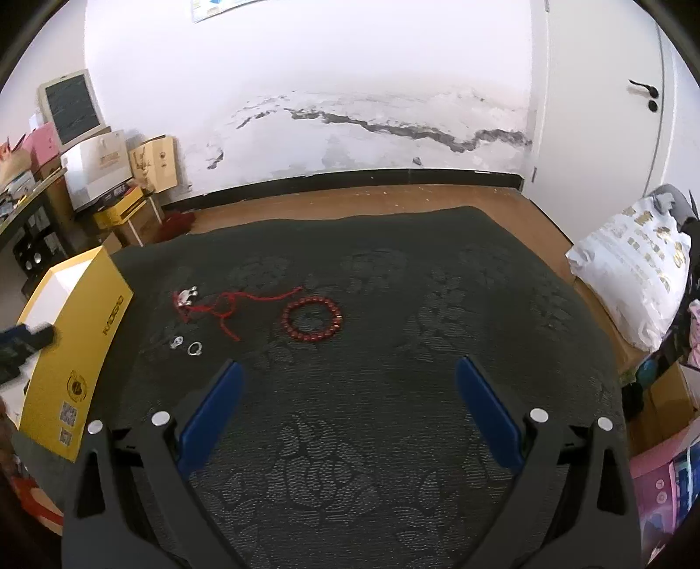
Query: depth check: pixel [241, 259] vs pixel [480, 92], which is farther
Result: Pixel [480, 92] is further away.
Query: Find the distance between pixel [412, 384] and the camera. Use millimeters.
Result: The depth is 236 millimetres.
Query: How far is pixel [488, 363] from me, looking through this camera, in millimeters?
Result: Estimated at 242 millimetres.
Query: Need depth of pixel [427, 156] from the camera. Use millimeters.
Result: Somewhere near 1424 millimetres.
Query: Pixel [386, 170] — depth, in millimeters?
Result: Its depth is about 1477 millimetres.
Query: What is the depth value of pixel [436, 113], in millimeters?
Result: Close to 1233 millimetres.
Query: Taking depth into account, what's the distance between pixel [427, 156] and pixel [436, 113], in millimeters?
Result: Somewhere around 283 millimetres.
